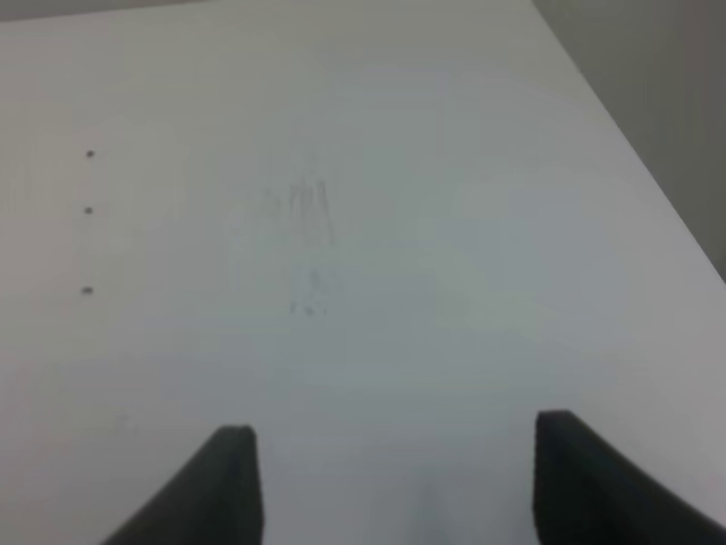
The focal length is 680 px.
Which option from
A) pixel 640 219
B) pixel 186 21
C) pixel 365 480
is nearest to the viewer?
pixel 365 480

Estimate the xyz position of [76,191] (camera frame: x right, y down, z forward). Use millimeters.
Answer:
(-197, -60, 480)

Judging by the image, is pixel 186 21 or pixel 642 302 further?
pixel 186 21

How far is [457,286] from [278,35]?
0.31 meters

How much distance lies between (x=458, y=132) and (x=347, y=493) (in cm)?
29.1

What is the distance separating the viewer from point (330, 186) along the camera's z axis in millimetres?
484

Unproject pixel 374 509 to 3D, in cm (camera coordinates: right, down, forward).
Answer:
(0.7, 11.5, 34.1)

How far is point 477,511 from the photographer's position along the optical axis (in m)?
0.34

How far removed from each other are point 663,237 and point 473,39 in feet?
0.83

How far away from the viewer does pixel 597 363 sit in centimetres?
39.2

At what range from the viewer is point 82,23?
0.61 metres

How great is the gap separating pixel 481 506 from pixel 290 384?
0.12 m

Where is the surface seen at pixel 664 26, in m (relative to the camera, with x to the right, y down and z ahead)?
(0.301, -0.248, 0.683)

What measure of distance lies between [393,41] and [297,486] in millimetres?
403

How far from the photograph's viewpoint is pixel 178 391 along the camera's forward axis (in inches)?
15.11

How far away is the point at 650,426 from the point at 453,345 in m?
0.11

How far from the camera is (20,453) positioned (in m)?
0.36

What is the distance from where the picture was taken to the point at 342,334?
405 mm

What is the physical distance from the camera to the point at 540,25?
0.61 meters

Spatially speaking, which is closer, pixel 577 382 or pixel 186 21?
pixel 577 382

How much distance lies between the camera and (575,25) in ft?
2.33

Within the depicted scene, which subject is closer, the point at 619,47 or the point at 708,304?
the point at 708,304

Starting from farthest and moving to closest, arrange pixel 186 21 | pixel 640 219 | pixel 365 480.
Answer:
pixel 186 21 → pixel 640 219 → pixel 365 480
